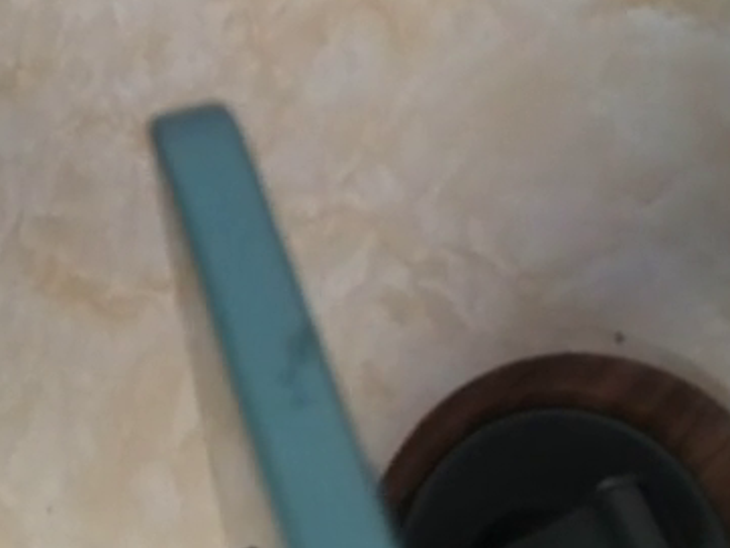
Can you tell me which is farther away, the point at [100, 21] or the point at [674, 134]? Tell me briefly.
Answer:
Probably the point at [100, 21].
Depth reading at the point at [288, 29]? [centimetres] Tell me briefly.
Answer:
Looks like 27.5 centimetres.
how far away is the point at [445, 478] from the camera in this shot
[centimetres] Tell me briefly.
Answer:
Looks like 21.3 centimetres.
I need to know which is nearer the camera, the point at [92, 170] or the point at [619, 102]. Tell me briefly.
Answer:
The point at [619, 102], by the look of it.
Depth reading at the point at [466, 267]? [centimetres] Tell me briefly.
Answer:
Maybe 23.1 centimetres.
